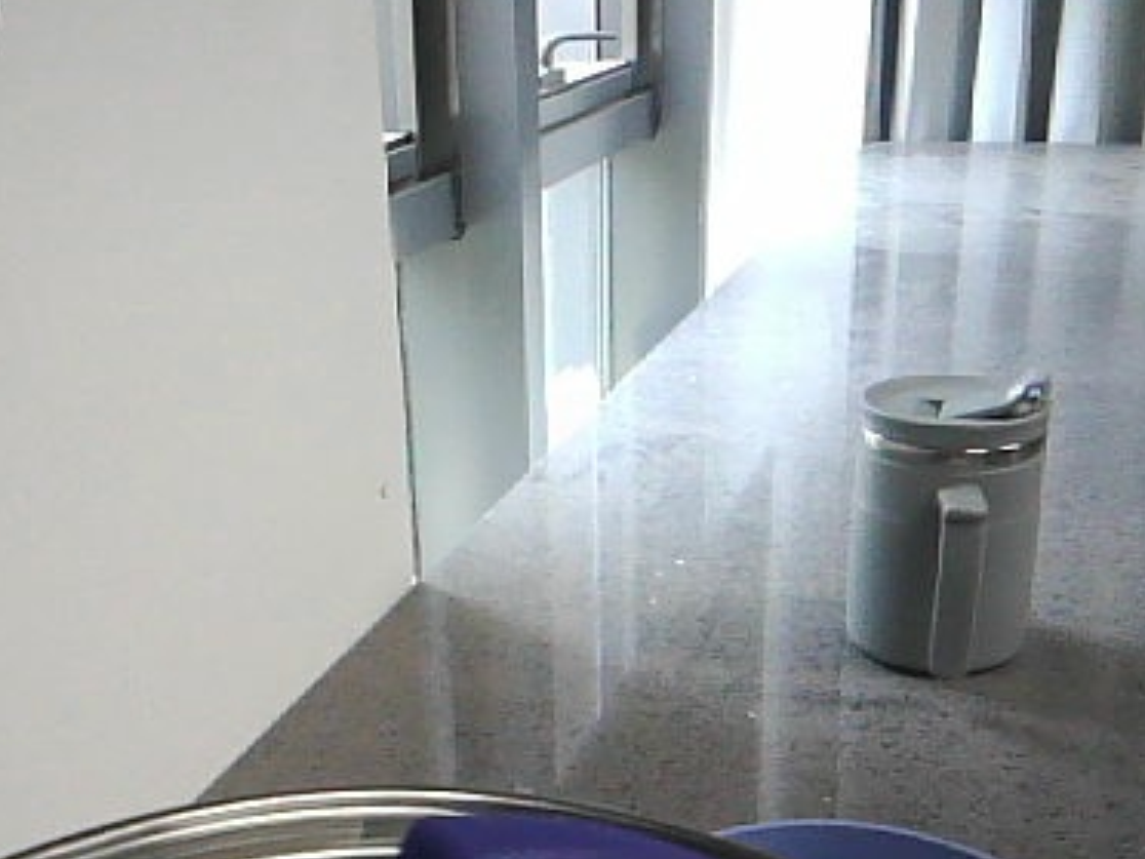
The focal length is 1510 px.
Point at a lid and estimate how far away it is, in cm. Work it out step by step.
Location: (943, 414)
Opposite edges: (863, 414), (1048, 414)
Apparent size = 1048 − 863 = 185 px
Physical size ≈ 7.9 cm
Distance = focal length × physical size / apparent size = 1510 × 7.9 / 185 = 64.5 cm
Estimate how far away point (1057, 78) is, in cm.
216.7
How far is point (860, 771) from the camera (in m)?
0.64
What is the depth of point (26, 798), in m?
0.50
